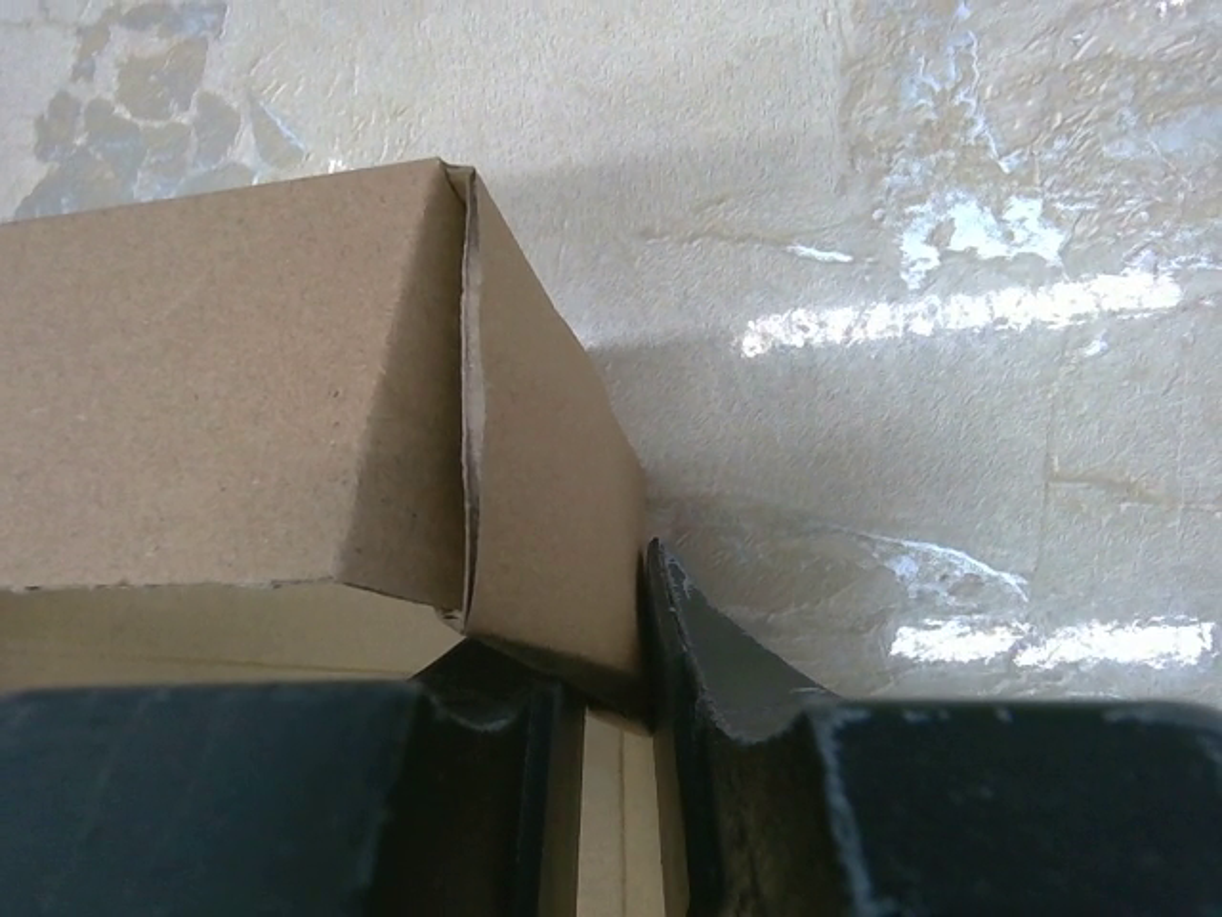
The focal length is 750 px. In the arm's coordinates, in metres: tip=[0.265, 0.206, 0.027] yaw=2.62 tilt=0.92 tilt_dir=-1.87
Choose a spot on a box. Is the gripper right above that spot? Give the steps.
Box: pixel (302, 405)
Where the gripper would land: (619, 560)
Error right in the picture ≈ -0.008 m
Error up in the picture ≈ 0.023 m
Picture right, in the arm's axes = (cos(yaw), sin(yaw)) = (cos(2.62), sin(2.62)) = (-0.867, 0.498)
Picture up, in the arm's axes = (-sin(yaw), cos(yaw)) = (-0.498, -0.867)
Move = error right × picture right + error up × picture up = -0.008 × (-0.867, 0.498) + 0.023 × (-0.498, -0.867) = (-0.005, -0.024) m
Goal = tip + move = (0.265, 0.206) + (-0.005, -0.024) = (0.260, 0.182) m
Length of the move = √((-0.005)² + (-0.024)²) = 0.025 m
Lined up (within 0.02 m)? 0.025 ≥ 0.02, so no
